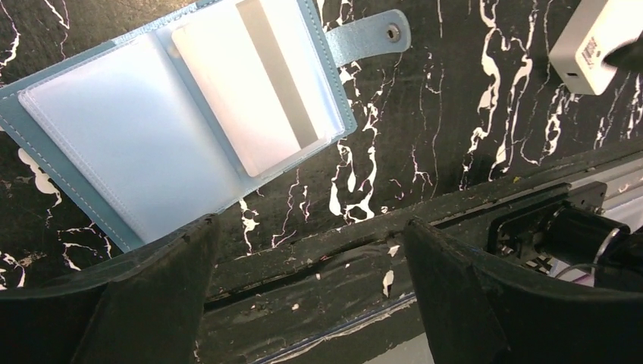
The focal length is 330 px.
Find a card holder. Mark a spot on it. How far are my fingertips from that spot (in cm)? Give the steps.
Where the fingertips would meet: at (310, 224), depth ≈ 14.9 cm
Card holder: at (180, 115), depth ≈ 16.6 cm
Ahead = object depth − fingertip depth = 16.6 − 14.9 = 1.7 cm
Right of the fingertips ≈ -6.7 cm
Down from the fingertips ≈ -5.3 cm
Distance = √(ahead² + right² + down²) = √(1.7² + (-6.7)² + (-5.3)²) = 8.7 cm
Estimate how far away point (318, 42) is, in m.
0.187
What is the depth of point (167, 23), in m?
0.153
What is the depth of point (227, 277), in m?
0.225
